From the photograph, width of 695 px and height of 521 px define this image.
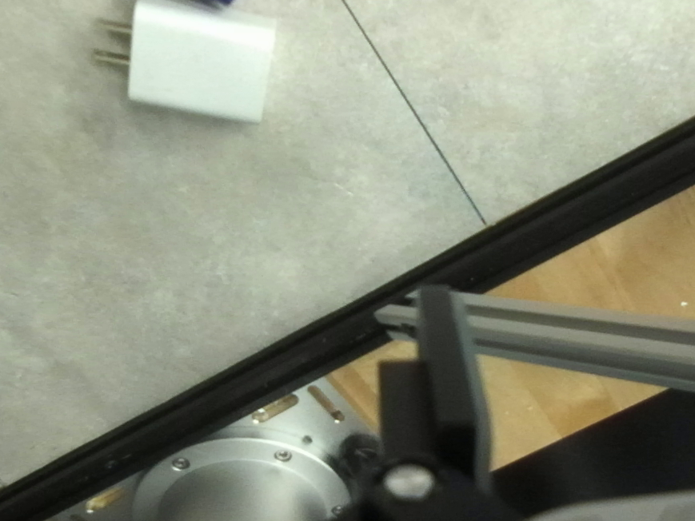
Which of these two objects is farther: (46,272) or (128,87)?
(46,272)

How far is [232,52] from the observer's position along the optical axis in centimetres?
33.1

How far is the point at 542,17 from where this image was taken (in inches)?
13.88

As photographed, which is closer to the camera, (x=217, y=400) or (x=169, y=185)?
(x=169, y=185)

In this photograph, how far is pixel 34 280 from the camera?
1.349 feet

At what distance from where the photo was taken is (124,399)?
451mm

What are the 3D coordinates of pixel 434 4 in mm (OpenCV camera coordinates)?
(35, -102, 349)

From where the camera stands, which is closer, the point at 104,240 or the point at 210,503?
the point at 104,240

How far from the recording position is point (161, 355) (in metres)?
0.438

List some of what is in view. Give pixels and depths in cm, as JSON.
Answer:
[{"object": "white plug adapter", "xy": [201, 61], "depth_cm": 33.2}]

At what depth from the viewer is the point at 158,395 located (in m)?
0.451

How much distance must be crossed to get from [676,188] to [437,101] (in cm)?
11.1

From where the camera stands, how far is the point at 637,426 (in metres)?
0.547

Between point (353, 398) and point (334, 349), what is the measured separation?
0.158ft

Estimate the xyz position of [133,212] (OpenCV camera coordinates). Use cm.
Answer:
(-9.6, -2.1, 39.4)

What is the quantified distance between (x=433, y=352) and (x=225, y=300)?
12.04 inches

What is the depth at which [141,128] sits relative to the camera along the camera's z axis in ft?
1.226

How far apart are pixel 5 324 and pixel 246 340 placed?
0.378 feet
